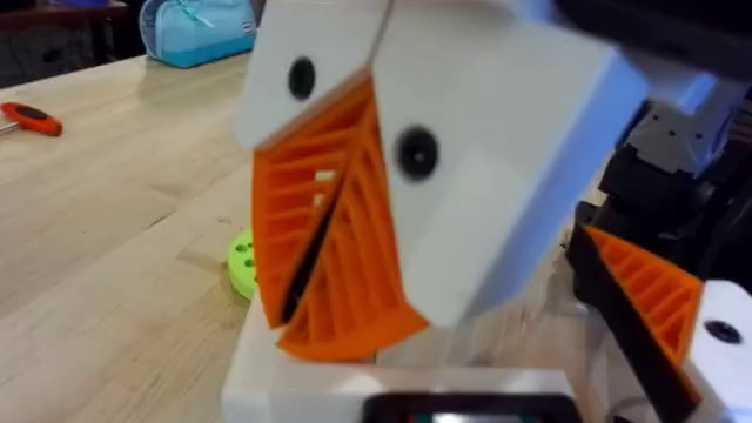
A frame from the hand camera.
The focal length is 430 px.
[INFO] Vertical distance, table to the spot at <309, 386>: 19.1 cm
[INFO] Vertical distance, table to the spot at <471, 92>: 24.8 cm
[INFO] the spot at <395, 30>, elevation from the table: 25.1 cm
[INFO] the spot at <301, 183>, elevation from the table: 20.9 cm
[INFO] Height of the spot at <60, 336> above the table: 0.0 cm
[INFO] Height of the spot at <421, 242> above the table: 22.4 cm
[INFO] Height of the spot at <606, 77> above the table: 25.6 cm
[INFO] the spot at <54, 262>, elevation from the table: 0.0 cm
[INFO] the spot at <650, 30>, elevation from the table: 26.2 cm
